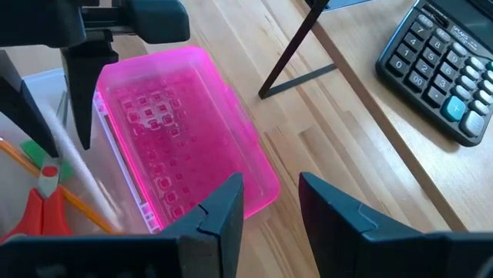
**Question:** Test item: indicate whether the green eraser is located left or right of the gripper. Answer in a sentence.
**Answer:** The side of the gripper that the green eraser is on is the left.

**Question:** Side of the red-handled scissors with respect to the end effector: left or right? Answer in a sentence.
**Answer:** To line up with the red-handled scissors, the gripper must shift left.

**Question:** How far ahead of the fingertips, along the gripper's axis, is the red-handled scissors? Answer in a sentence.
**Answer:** The gripper's remaining advance to be level with the red-handled scissors is 3.3 inches.

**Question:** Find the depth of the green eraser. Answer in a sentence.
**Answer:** The distance from the camera to the green eraser is 9.5 inches.

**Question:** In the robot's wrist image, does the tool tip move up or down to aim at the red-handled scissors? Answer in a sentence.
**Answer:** Judging by the wrist camera, the tool tip reaches alignment with the red-handled scissors by moving down.

